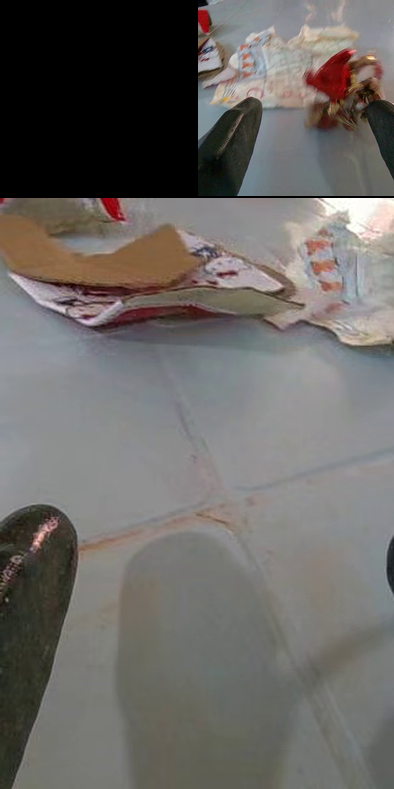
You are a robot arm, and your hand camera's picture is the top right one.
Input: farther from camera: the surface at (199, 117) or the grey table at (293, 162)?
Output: surface at (199, 117)
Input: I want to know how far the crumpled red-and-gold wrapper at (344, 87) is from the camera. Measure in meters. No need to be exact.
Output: 0.11
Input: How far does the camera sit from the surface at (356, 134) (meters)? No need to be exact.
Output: 0.13
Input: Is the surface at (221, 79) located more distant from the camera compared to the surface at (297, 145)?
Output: yes
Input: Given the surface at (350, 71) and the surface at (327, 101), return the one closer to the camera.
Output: surface at (350, 71)
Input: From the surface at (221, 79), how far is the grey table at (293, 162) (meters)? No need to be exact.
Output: 0.13
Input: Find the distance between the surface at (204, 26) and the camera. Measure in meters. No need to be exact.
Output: 0.29
